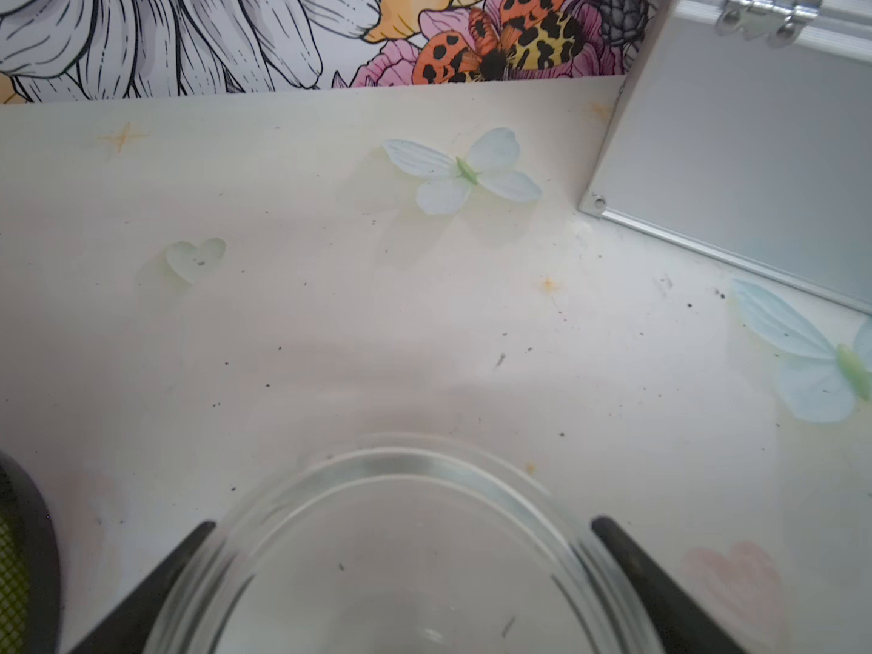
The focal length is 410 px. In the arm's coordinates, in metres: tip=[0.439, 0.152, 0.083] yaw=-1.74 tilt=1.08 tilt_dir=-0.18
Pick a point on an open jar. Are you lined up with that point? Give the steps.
Open jar: pixel (398, 588)
Going straight down, the gripper lands at: (400, 569)
Error right in the picture ≈ -0.001 m
Error up in the picture ≈ -0.005 m
Picture right, in the arm's axes = (cos(yaw), sin(yaw)) = (cos(-1.74), sin(-1.74)) = (-0.168, -0.986)
Picture up, in the arm's axes = (-sin(yaw), cos(yaw)) = (0.986, -0.168)
Move = error right × picture right + error up × picture up = -0.001 × (-0.168, -0.986) + (-0.005) × (0.986, -0.168) = (-0.005, 0.002) m
Target = tip + move = (0.439, 0.152) + (-0.005, 0.002) = (0.434, 0.154) m
Distance to move = √((-0.005)² + 0.002²) = 0.005 m
Lined up (within 0.02 m)? 0.005 < 0.02, so yes
